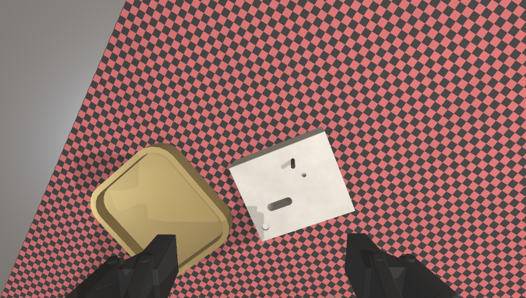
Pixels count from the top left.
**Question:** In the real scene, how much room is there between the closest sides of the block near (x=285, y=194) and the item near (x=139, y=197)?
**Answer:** Approx. 34mm.

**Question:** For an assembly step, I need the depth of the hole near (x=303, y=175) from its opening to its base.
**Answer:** Approx. 9mm.

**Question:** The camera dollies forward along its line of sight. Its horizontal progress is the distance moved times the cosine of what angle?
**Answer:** Approx. 76°.

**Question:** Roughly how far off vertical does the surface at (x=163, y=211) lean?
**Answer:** Approx. 90°.

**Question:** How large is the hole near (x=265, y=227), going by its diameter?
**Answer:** Approx. 9mm.

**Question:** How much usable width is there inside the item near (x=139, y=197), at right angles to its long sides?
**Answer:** Approx. 132mm.

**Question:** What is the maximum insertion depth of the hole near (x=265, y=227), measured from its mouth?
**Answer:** Approx. 3mm.

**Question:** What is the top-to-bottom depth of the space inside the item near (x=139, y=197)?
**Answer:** Approx. 17mm.

